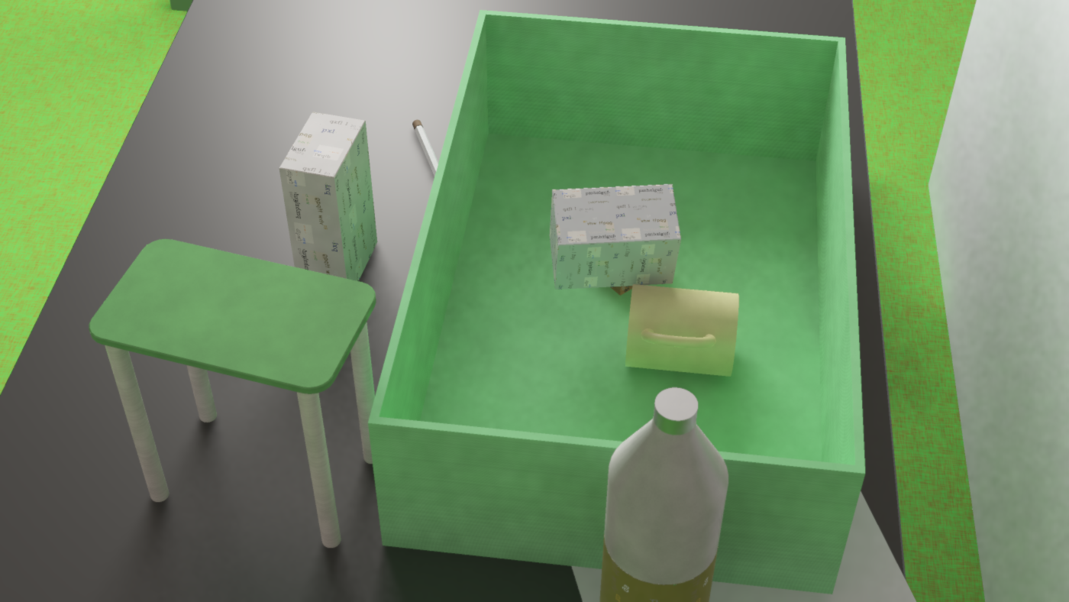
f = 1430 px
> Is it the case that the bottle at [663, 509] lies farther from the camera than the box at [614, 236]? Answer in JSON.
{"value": false}
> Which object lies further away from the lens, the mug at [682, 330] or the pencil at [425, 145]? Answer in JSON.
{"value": "pencil"}
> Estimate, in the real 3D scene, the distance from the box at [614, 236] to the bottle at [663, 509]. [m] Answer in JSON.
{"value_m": 0.40}
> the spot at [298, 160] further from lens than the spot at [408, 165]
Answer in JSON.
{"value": false}
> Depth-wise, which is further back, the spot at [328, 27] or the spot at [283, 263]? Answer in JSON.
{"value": "spot at [328, 27]"}
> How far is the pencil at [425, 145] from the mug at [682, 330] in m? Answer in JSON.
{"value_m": 0.45}
